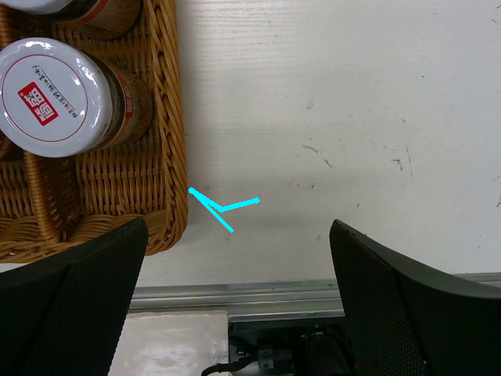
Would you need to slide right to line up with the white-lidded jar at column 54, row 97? no
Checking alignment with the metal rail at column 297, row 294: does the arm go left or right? right
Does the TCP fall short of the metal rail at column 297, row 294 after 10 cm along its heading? no
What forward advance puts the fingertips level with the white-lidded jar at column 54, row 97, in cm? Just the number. 5.7
